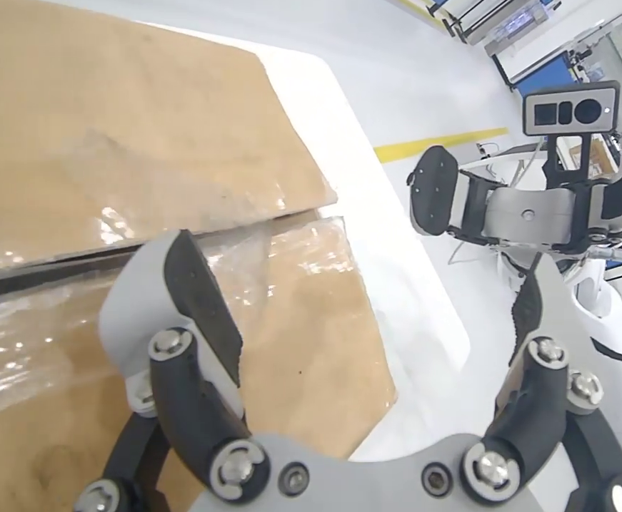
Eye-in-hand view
* **depth of pixel (x=521, y=21) (millimeters):** 4642
* **distance from camera to pixel (x=407, y=115) (millimeters):** 2360
* **sensor-to-pixel (x=487, y=227) distance (millimeters):** 228
* **pixel (x=433, y=83) vs pixel (x=429, y=298) closest:** pixel (x=429, y=298)
* **pixel (x=274, y=201) depth estimate (millimeters):** 196
* **pixel (x=204, y=104) depth estimate (millimeters):** 188
* **pixel (x=429, y=298) / pixel (x=521, y=21) distance (millimeters):** 6346
